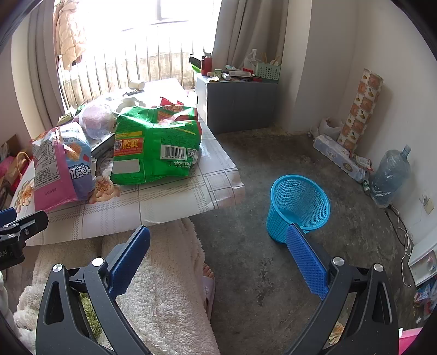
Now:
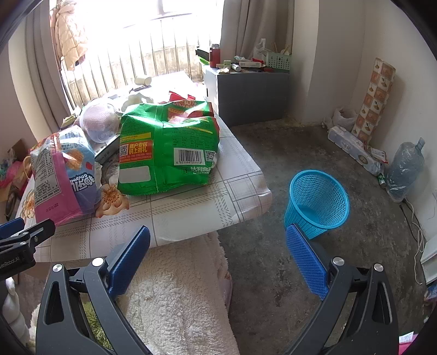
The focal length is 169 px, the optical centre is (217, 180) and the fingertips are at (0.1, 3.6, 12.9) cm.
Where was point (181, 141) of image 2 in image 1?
[167, 139]
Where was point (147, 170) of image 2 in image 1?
[137, 162]
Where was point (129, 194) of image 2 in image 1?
[120, 184]
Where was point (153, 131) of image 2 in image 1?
[144, 130]
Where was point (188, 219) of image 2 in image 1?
[169, 205]
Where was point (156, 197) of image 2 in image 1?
[143, 186]
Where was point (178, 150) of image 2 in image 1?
[165, 146]
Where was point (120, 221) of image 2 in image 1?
[111, 206]
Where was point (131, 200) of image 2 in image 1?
[122, 189]
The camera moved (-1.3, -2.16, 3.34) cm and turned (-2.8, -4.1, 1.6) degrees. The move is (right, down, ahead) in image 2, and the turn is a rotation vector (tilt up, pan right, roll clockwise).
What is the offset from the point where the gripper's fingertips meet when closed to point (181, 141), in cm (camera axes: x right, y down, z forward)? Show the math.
In image 1: (167, 139)
Lens distortion: small
Without the rotation = (167, 139) rotated by (2.8, 4.1, -1.6) degrees = (178, 132)
Parallax in y = 132 - 141 = -9 px, too small to triangulate
Depth ≈ 21.6 cm
Right of the camera ≈ -4.7 cm
Down from the camera ≈ -5.2 cm
From the fingertips = (right, down, depth) - fingertips = (-4.7, -5.2, 21.6) - (0.1, 3.6, 12.9) = (-4.8, -8.8, 8.7) cm
Is that point where the fingertips would close? no
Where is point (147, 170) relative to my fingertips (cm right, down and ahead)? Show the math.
In image 1: (137, 162)
Lens distortion: small
Without the rotation = (137, 162) rotated by (2.8, 4.1, -1.6) degrees = (150, 156)
Parallax in y = 156 - 170 = -14 px
Pixels from centre = 156 - 180 = -24 px
Depth = (focal length × move down - pixels from centre × move ahead) / parallax = (169 × (-2.16) - (-24) × 3.34) / (-14) = (-365.04 - (-80.16)) / (-14) = -284.88 / (-14) = 20.3 cm
Right of the camera ≈ -9.0 cm
Down from the camera ≈ -1.3 cm
From the fingertips = (right, down, depth) - fingertips = (-9.0, -1.3, 20.3) - (0.1, 3.6, 12.9) = (-9.1, -4.9, 7.4) cm
Is that point where the fingertips would close? no
